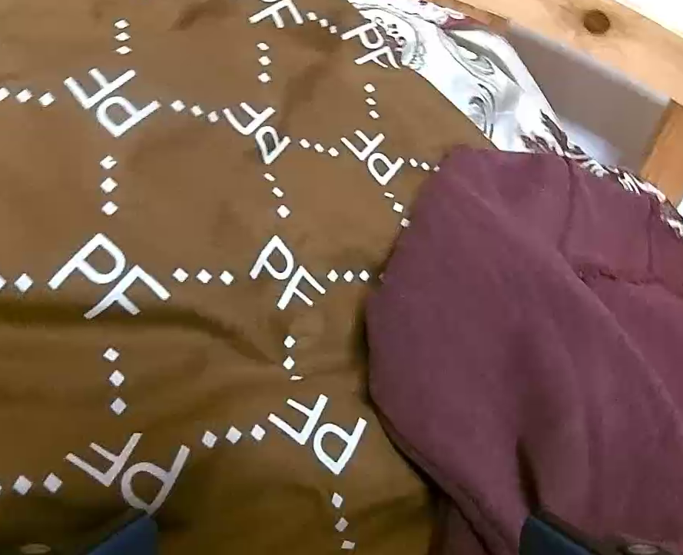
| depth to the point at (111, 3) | 21.1 cm |
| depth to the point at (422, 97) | 32.6 cm |
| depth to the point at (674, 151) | 39.3 cm |
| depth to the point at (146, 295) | 18.5 cm |
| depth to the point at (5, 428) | 13.9 cm |
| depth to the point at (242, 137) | 23.8 cm |
